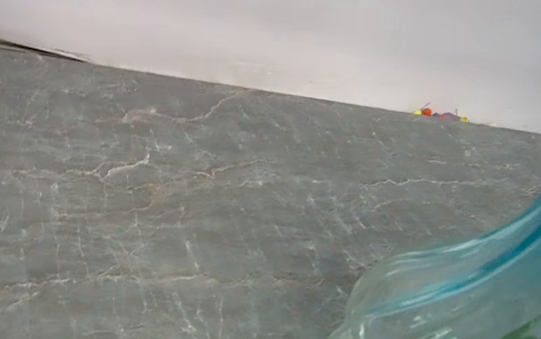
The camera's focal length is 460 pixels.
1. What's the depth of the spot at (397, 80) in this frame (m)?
0.516 m
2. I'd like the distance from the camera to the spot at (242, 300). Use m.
0.256 m
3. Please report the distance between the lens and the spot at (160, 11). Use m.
0.428 m
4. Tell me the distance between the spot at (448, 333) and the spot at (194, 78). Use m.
0.348 m
